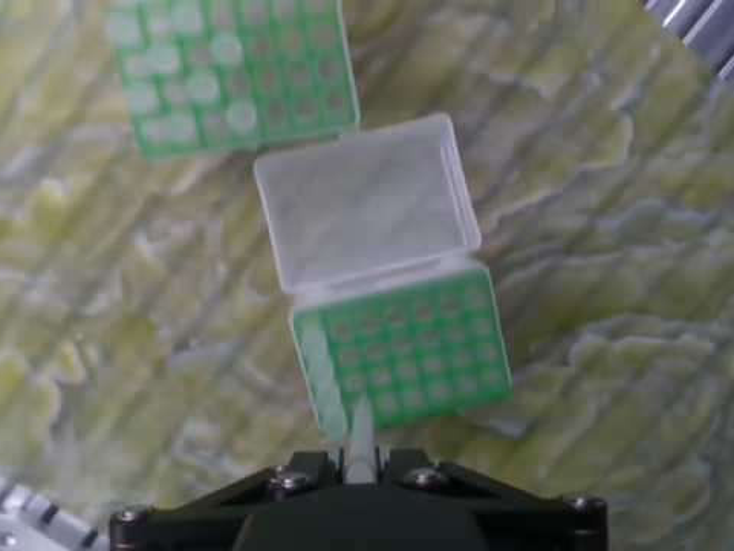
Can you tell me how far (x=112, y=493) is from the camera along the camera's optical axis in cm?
58.1

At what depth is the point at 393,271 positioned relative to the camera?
1.393 feet

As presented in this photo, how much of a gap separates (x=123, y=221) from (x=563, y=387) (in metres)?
0.377

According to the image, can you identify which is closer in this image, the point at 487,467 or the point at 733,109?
the point at 733,109

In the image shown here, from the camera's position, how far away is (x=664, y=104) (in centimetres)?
52.2

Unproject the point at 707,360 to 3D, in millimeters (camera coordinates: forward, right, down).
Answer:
(579, 284, 71)

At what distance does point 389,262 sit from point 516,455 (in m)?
0.204

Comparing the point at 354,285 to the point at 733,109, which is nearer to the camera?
the point at 354,285

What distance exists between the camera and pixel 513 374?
572 mm

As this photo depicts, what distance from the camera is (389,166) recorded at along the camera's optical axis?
518mm

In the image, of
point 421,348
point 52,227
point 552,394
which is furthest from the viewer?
point 552,394

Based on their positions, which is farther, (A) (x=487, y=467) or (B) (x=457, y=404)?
(A) (x=487, y=467)

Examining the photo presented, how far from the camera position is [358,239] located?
534 millimetres

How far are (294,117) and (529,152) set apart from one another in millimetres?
219

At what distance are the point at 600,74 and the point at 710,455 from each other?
0.341m

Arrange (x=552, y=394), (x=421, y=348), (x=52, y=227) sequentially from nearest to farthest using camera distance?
(x=421, y=348) < (x=52, y=227) < (x=552, y=394)

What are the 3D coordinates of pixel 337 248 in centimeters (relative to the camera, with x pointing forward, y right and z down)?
(53.5, -2.3, -2.1)

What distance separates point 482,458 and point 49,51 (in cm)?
46.1

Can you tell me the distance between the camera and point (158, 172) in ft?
1.687

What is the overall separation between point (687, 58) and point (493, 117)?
0.150 metres

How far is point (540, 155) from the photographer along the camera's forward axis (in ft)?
1.727

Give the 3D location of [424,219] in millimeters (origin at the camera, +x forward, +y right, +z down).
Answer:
(531, 44, -43)

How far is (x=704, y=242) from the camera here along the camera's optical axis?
55.2 cm
